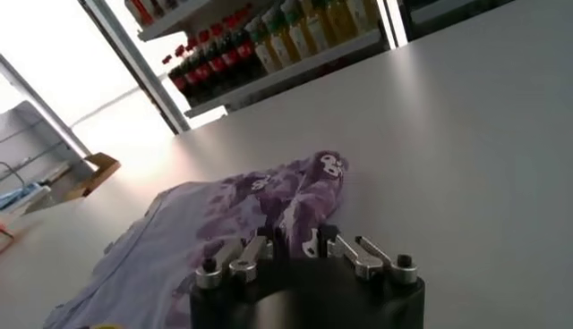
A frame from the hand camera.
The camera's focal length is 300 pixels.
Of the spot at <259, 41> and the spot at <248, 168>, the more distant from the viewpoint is the spot at <259, 41>.
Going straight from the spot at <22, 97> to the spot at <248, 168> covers 129.9 inches.
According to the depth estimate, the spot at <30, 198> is 43.8 inches from the camera.
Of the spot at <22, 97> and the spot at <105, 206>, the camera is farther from the spot at <22, 97>.
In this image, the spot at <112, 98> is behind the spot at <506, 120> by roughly 82.3 inches.
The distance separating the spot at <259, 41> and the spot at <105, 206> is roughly 31.4 inches.
